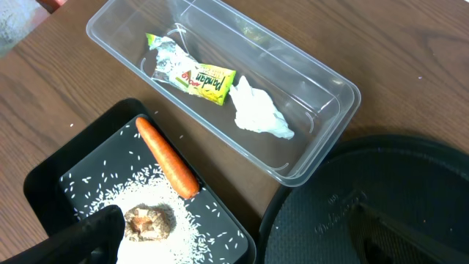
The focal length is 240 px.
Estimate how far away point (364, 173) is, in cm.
31.5
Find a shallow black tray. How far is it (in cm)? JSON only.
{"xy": [53, 206], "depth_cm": 32.3}
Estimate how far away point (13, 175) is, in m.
0.35
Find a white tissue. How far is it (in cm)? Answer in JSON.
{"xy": [259, 118], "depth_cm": 31.5}
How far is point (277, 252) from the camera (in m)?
0.30
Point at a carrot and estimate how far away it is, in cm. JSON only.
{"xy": [179, 176], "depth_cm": 31.0}
